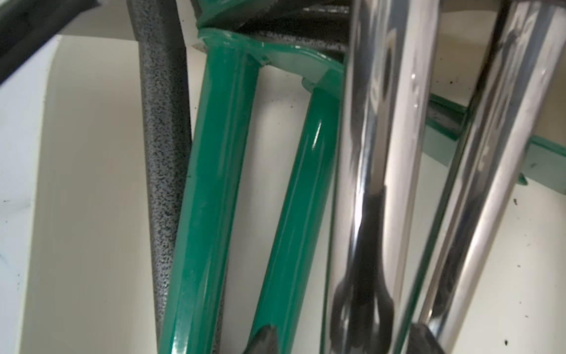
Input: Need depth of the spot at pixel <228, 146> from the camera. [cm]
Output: It's 15 centimeters away.
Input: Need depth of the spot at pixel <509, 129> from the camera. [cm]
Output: It's 10 centimeters away.
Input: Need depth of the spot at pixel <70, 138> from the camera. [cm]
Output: It's 18 centimeters away.
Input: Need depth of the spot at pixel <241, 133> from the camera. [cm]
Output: It's 15 centimeters away.
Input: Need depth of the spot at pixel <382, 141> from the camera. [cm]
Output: It's 9 centimeters away.
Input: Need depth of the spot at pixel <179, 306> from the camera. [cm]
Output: It's 16 centimeters away.
